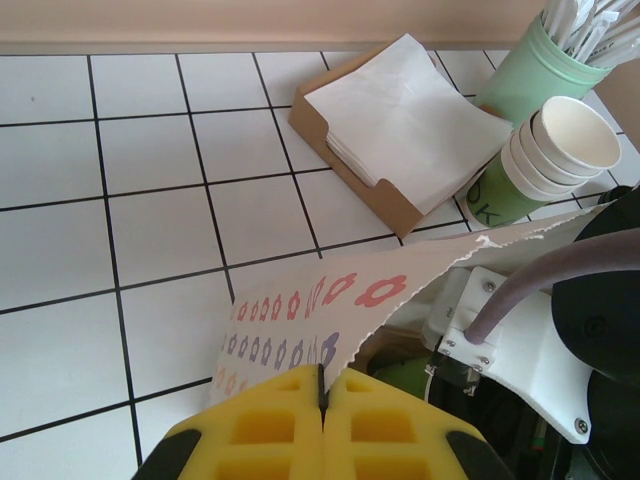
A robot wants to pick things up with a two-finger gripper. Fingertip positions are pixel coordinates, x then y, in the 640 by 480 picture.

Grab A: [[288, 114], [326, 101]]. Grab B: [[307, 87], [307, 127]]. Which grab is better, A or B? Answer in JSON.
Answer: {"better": "A", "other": "slips"}

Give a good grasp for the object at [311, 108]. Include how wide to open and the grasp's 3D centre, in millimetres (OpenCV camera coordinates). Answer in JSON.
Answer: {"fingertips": [[295, 110], [320, 106]], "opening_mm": 31, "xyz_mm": [-11, -152, 448]}

